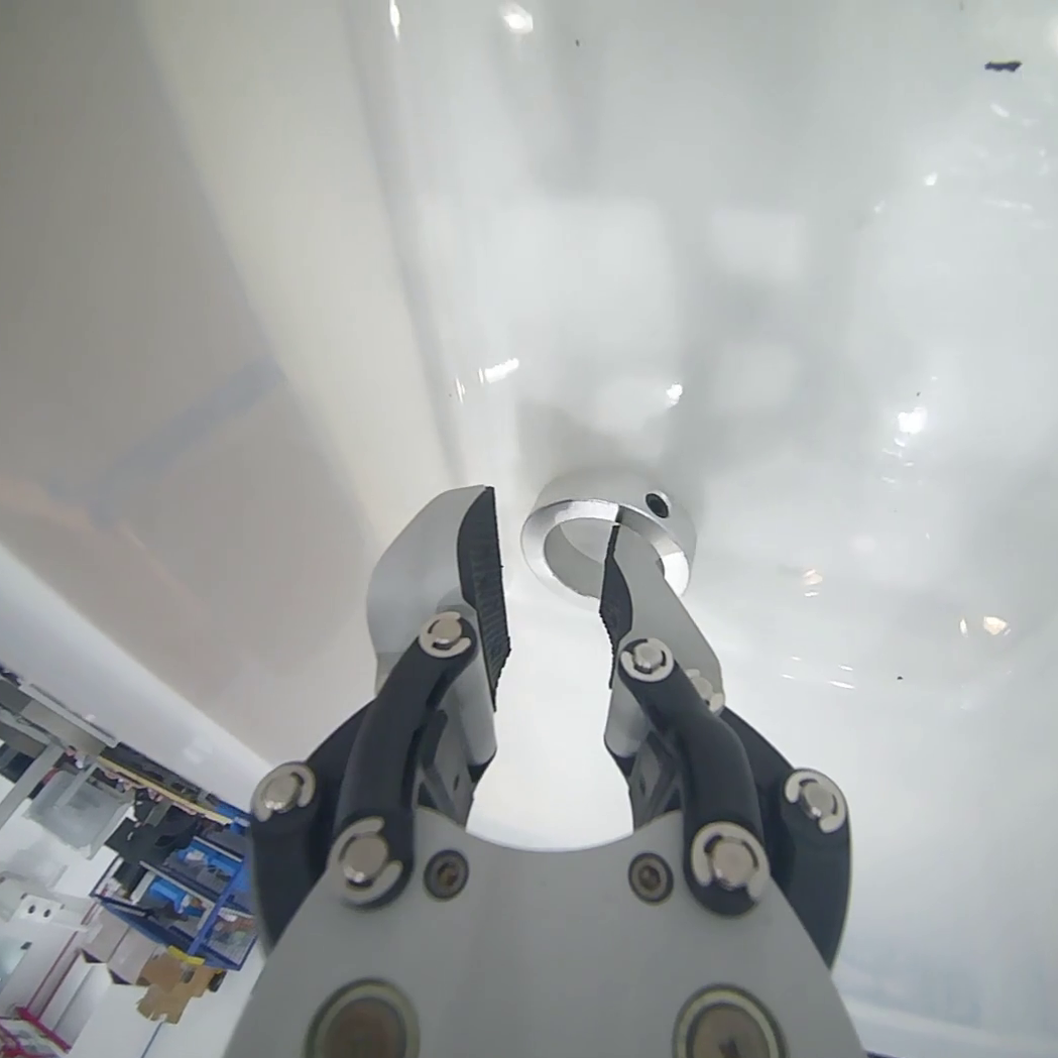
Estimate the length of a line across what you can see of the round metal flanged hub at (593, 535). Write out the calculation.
True size ≈ 4.9 cm
Edge pixels: (521, 541), (694, 528)
Size in pixels = √((694 − 521)² + (541 − 528)²) = 173 px
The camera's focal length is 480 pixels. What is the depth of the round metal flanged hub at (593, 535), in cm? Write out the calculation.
Depth = focal length × true size ÷ size in pixels = 480 × 4.9 ÷ 173 = 13.6 cm
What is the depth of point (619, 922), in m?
0.055
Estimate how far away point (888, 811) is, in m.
0.220
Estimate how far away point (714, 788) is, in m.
0.068
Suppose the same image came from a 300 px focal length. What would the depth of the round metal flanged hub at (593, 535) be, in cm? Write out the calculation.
Depth = focal length × true size ÷ size in pixels = 300 × 4.9 ÷ 173 = 8.5 cm
